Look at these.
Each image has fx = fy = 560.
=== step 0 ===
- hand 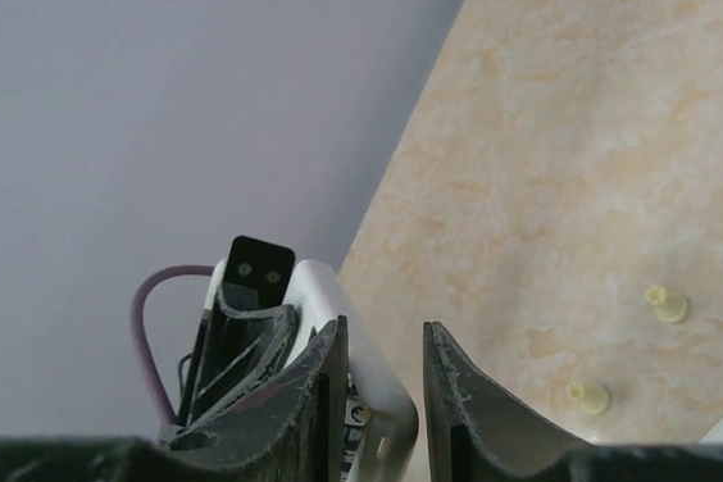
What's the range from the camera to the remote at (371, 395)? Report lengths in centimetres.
About 13.9 cm
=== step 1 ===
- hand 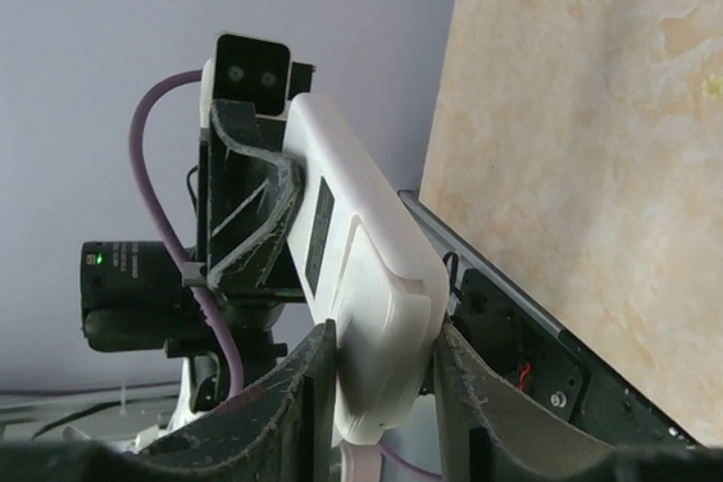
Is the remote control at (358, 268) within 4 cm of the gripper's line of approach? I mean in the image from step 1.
Yes
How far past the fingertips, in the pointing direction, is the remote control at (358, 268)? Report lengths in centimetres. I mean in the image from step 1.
About 1.0 cm
